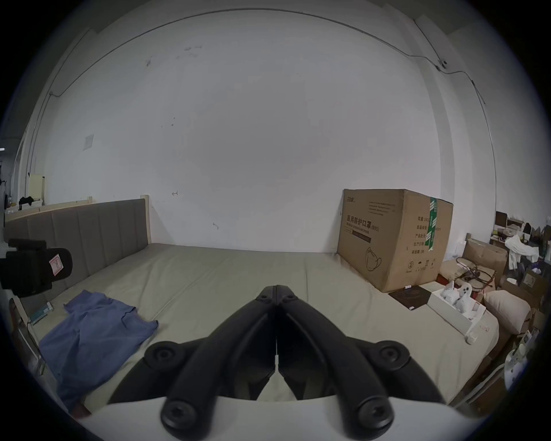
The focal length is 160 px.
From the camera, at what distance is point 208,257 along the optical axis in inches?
36.55

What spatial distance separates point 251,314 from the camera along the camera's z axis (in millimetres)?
75

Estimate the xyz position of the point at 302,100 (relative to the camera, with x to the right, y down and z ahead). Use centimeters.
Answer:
(20.5, -89.1, 99.1)

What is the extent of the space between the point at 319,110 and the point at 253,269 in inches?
46.54

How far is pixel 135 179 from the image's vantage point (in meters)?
0.980

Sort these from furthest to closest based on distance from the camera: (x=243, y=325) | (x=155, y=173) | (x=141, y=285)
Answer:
(x=155, y=173) > (x=141, y=285) > (x=243, y=325)

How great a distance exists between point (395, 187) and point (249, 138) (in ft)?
4.156

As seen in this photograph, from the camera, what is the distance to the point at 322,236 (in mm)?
1187

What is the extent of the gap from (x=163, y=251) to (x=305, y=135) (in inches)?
50.14

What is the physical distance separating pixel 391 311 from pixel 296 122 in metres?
1.234

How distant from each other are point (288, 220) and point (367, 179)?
27.99 inches

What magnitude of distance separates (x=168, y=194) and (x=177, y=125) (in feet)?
1.755

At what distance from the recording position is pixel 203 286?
2.053 feet

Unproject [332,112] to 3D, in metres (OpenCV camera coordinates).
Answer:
(0.433, -0.823, 1.019)

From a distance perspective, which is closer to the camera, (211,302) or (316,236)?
(211,302)

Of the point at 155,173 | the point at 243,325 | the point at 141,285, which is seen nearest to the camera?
the point at 243,325

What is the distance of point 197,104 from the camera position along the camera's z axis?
0.934 m

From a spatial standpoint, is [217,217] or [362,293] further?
[217,217]

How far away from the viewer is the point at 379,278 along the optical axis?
67.7cm

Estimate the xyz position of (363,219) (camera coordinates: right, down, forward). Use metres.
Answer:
(0.526, -0.006, 0.885)

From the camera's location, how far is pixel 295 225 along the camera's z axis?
1154 mm

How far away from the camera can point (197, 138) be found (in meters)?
0.989

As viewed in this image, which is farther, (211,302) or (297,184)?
(297,184)
